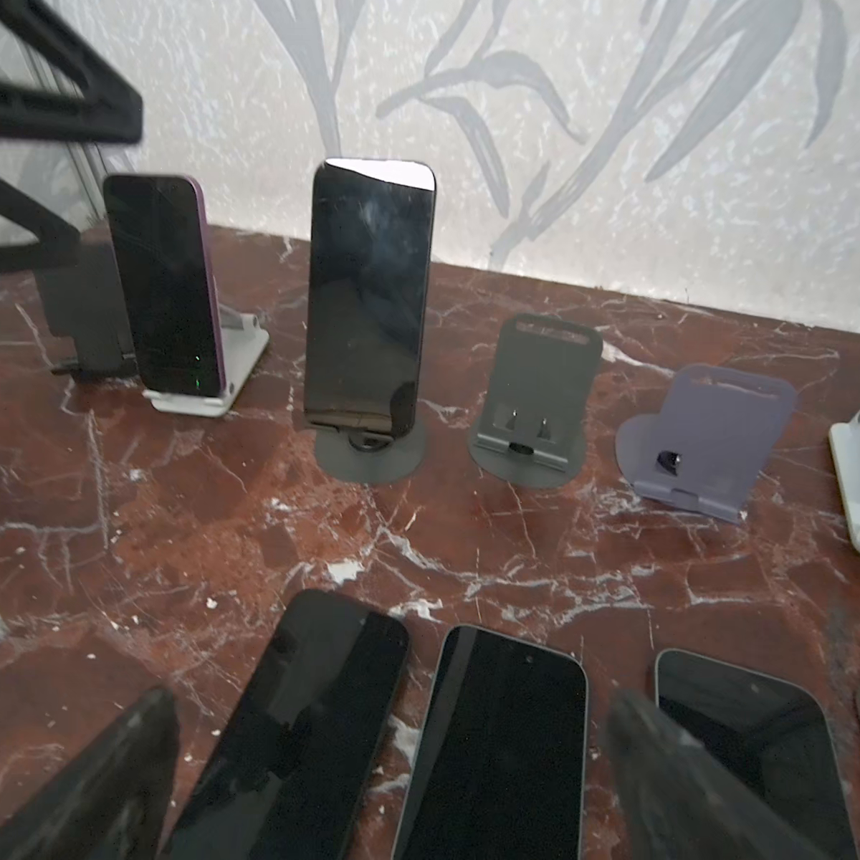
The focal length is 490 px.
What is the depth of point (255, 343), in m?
0.441
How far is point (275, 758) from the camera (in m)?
0.223
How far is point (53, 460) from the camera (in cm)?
36.3
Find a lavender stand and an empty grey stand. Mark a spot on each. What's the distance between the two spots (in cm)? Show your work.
Lavender stand: pixel (704, 440), depth: about 28.1 cm
Empty grey stand: pixel (533, 395), depth: about 29.7 cm
Gap across the image: about 9.8 cm
Depth gap = 29.7 - 28.1 = 1.6 cm
Straight-line distance = sqrt(gap across the image^2 + depth gap^2) = sqrt(9.8^2 + 1.6^2) = 9.9 cm
